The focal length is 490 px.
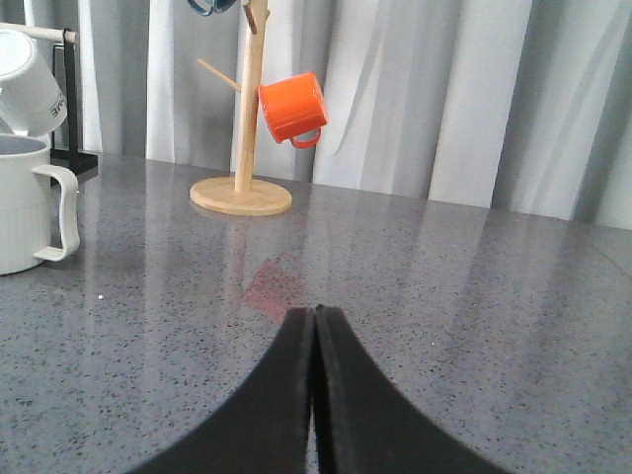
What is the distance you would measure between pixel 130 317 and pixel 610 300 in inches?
17.70

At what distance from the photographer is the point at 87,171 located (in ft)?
2.21

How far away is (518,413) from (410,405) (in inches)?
10.93

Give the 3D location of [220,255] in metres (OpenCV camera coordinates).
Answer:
(-0.090, 0.029, 0.475)

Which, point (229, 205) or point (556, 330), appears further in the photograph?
point (229, 205)

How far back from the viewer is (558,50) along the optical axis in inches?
26.53

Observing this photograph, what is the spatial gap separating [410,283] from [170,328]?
0.755ft

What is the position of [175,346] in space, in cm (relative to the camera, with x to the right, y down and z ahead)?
(-9.3, 8.2, 33.2)

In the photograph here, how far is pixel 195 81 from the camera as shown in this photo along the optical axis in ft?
2.47

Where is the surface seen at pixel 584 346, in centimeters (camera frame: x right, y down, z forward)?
(22.0, 9.8, 39.8)

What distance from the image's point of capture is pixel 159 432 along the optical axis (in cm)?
26.2

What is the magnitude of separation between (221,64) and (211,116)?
0.08 m

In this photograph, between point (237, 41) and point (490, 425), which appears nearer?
point (490, 425)

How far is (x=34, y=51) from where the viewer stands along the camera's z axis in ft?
1.79

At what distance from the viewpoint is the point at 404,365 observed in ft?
1.12

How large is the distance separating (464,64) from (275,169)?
12.51 inches

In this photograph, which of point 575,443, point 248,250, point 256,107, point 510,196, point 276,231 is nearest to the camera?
point 575,443

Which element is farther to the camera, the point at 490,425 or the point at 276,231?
the point at 276,231

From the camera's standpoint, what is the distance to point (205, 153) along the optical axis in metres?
0.79

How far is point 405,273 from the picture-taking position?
1.609 ft

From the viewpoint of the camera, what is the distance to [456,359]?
1.174ft

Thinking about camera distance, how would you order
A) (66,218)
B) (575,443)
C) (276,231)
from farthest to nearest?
(276,231) → (66,218) → (575,443)

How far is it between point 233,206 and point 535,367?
36.7cm
